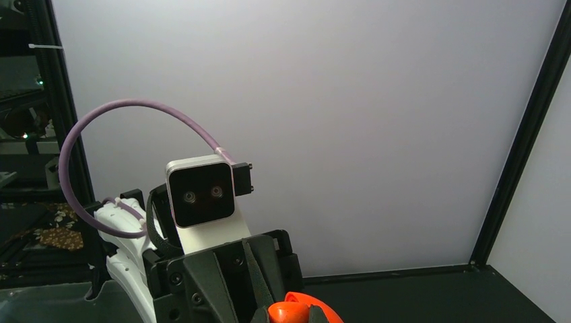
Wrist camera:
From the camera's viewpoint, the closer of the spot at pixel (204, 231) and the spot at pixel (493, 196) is the spot at pixel (204, 231).
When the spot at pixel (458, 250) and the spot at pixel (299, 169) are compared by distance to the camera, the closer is the spot at pixel (299, 169).
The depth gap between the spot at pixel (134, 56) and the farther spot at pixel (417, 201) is 21.7 cm.
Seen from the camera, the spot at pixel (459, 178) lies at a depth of 74.1 cm.
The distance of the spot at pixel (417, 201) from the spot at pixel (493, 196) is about 22.5 cm.
